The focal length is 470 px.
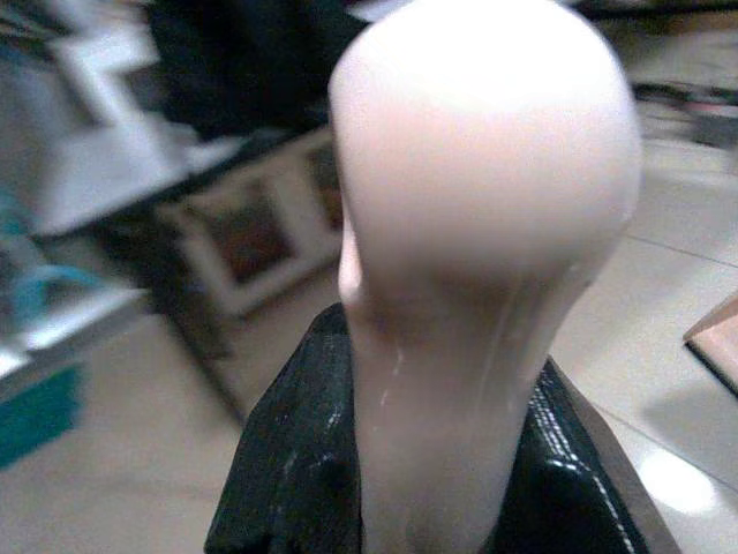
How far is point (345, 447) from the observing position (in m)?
0.06

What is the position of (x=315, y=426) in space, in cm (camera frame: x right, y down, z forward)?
(-0.7, 1.9, 6.0)

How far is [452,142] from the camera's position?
2.84 inches

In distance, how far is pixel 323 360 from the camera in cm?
6.8

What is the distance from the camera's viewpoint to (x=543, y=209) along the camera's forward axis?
0.07 m

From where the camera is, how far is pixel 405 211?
0.08 metres

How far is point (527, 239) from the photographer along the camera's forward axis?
7.3 cm

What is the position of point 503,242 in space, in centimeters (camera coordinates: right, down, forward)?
(2.0, -0.5, 7.3)

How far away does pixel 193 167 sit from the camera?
55.6 cm

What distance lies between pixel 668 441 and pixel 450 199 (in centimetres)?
91.7

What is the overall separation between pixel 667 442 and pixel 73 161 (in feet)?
3.66

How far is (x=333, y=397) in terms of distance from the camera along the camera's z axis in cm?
6.3

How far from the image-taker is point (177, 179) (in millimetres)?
548

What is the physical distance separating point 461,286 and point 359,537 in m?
0.04

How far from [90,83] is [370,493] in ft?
3.90

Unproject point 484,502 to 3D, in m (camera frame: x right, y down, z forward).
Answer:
(0.015, 0.030, 0.061)
